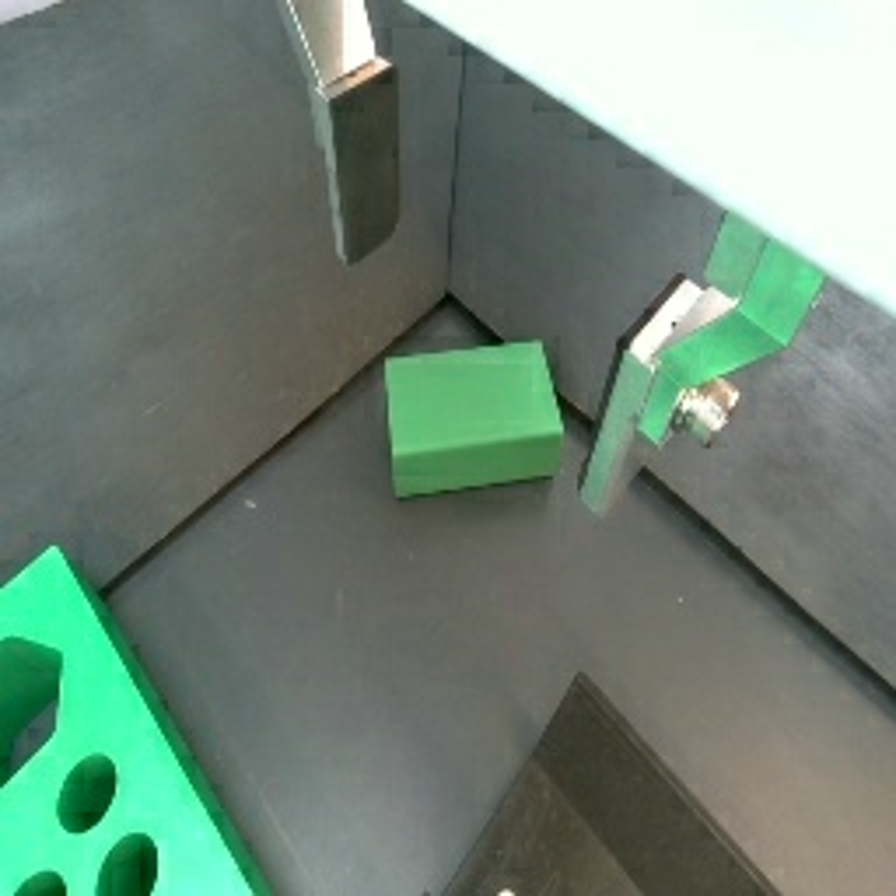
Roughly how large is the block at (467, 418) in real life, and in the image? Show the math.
Physical size: about 9.9 cm
Edge pixels: (390, 428), (557, 408)
Size in the image = sqrt((557 - 390)^2 + (428 - 408)^2) = 168 px
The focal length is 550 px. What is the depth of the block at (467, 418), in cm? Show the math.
Distance from the camera = focal length * physical size / size in the image = 550 * 9.9 / 168 = 32.4 cm
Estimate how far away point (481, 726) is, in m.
0.275
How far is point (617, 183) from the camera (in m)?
0.350
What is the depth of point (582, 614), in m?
0.303
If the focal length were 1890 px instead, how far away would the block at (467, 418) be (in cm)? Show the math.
Distance from the camera = focal length * physical size / size in the image = 1890 * 9.9 / 168 = 111.4 cm
